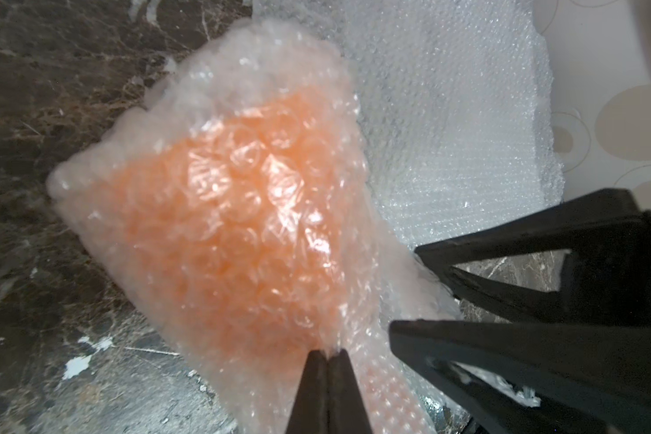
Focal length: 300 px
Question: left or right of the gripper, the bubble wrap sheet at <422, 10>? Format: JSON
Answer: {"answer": "right"}

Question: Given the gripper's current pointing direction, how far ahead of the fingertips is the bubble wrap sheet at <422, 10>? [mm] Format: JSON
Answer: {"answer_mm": 279}

